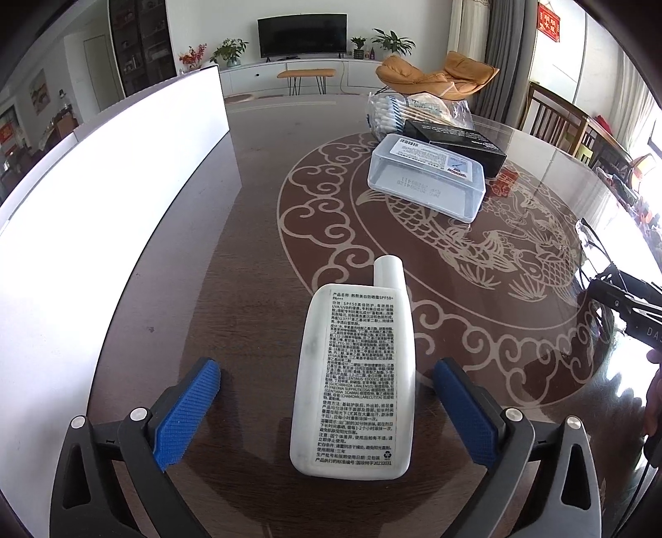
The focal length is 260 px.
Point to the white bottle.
(354,383)
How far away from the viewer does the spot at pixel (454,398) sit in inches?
3.3
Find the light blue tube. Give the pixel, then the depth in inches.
not in view
